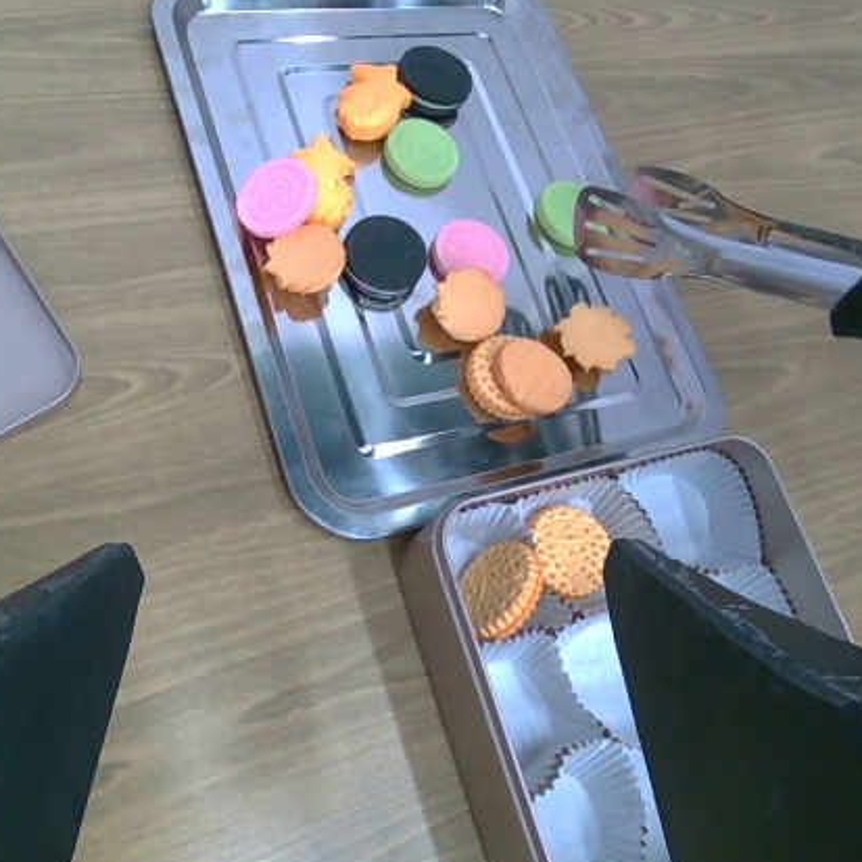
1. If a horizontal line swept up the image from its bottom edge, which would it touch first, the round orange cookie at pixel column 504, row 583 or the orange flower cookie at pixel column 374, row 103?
The round orange cookie
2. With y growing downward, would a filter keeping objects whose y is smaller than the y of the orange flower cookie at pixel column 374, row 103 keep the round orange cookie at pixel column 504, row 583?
No
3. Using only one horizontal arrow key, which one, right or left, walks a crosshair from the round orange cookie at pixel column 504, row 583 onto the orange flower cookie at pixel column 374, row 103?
Left
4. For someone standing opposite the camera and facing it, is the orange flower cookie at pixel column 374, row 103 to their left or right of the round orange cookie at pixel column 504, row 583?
Right
